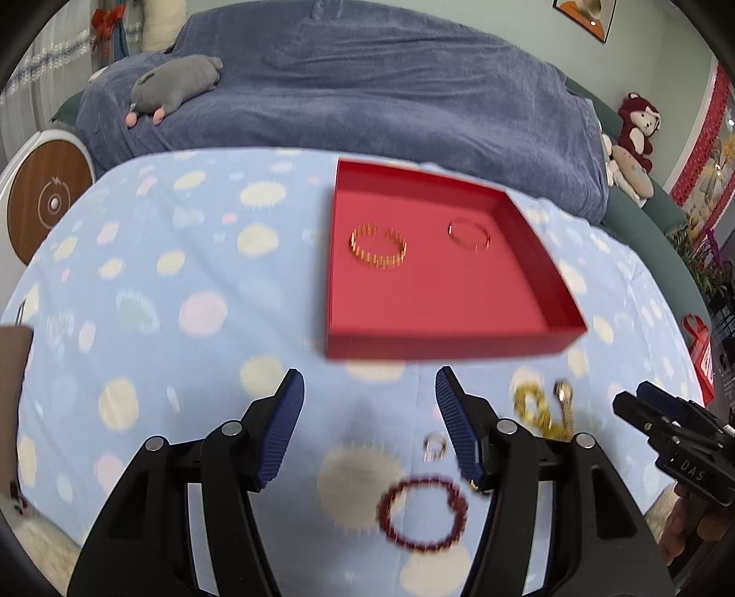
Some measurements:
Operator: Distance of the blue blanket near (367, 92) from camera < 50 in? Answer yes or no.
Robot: Yes
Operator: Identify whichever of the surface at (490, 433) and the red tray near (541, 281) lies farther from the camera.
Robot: The red tray near (541, 281)
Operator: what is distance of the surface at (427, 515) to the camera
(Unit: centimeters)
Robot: 14.8 cm
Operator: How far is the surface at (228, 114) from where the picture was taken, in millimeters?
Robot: 681 mm
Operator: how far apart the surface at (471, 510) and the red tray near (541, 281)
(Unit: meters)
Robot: 0.253 m
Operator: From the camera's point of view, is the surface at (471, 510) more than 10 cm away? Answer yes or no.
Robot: Yes
